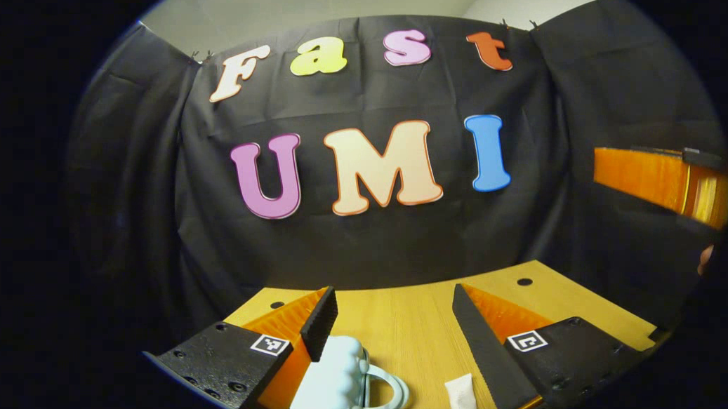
Estimate the distance that separates the wooden table at column 408, row 328 and the spot at column 472, row 198.
[a] 224 mm
[b] 474 mm

[b] 474 mm

Note to self: check how much farther the spot at column 397, row 130 is from the camera than the wooden table at column 408, row 328.
[a] 386 mm
[b] 217 mm

[b] 217 mm

Compute the depth of the spot at column 472, row 198 in camera coordinates.
[a] 298 mm
[b] 1402 mm
[c] 646 mm
[d] 137 mm

[c] 646 mm

Which sits in front relative to the camera, the spot at column 506, row 318 or the spot at column 252, row 79?
[a] the spot at column 252, row 79
[b] the spot at column 506, row 318

[b] the spot at column 506, row 318

How far from the spot at column 446, row 40 is the spot at column 355, row 194?
[a] 778 mm
[b] 1504 mm
[c] 5614 mm
[d] 2905 mm

[a] 778 mm

what depth is the spot at column 355, row 194 at
[a] 430 mm
[b] 685 mm

[b] 685 mm

